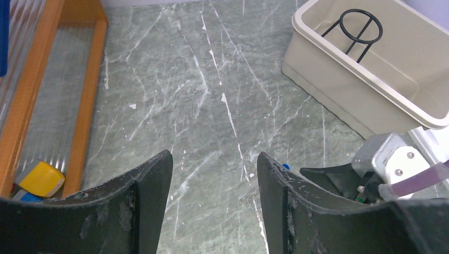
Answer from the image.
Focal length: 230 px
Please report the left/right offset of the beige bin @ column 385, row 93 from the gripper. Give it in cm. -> My estimate is 24.9 centimeters to the right.
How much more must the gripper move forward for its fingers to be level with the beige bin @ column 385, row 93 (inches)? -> 7.0 inches ahead.
